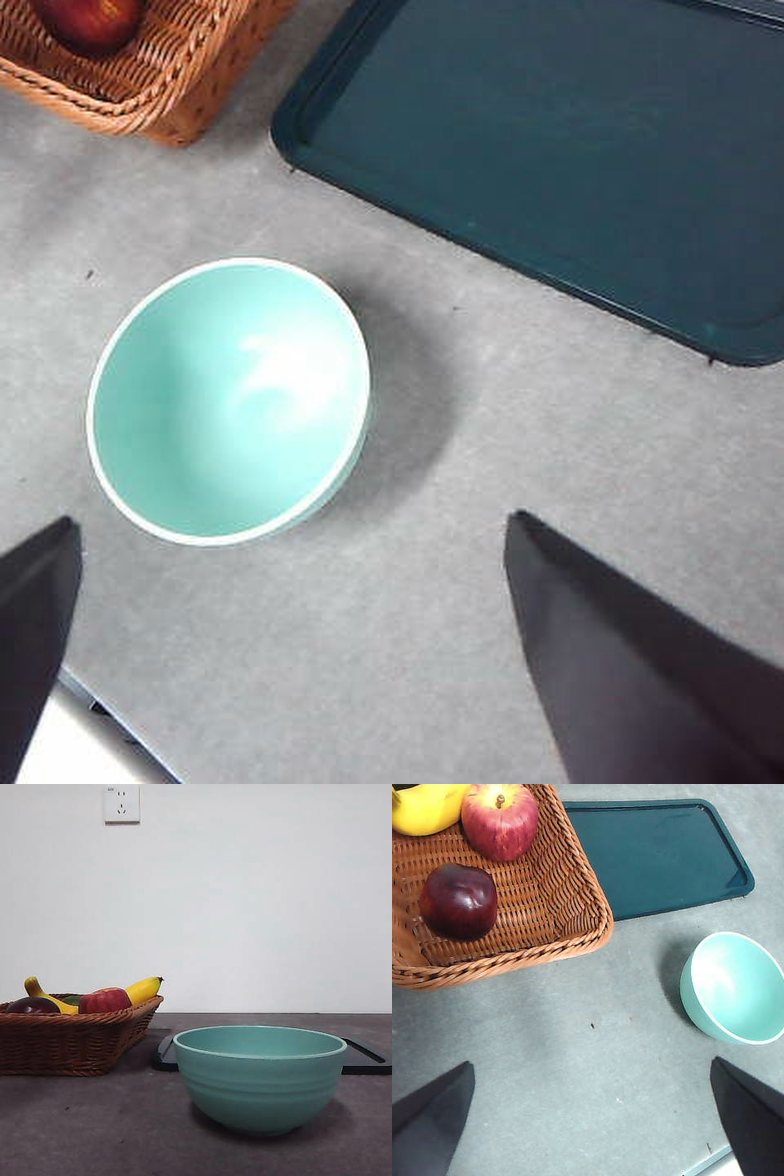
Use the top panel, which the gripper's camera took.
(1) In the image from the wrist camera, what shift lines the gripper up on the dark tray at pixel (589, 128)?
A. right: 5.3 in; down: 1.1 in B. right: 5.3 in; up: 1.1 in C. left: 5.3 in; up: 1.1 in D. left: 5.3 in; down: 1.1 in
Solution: B. right: 5.3 in; up: 1.1 in
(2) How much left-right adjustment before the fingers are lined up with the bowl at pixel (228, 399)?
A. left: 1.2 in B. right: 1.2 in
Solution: A. left: 1.2 in
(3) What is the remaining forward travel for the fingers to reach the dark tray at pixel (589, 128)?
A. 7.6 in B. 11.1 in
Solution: B. 11.1 in
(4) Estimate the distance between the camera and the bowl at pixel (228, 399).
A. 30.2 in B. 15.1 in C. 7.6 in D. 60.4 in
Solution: B. 15.1 in
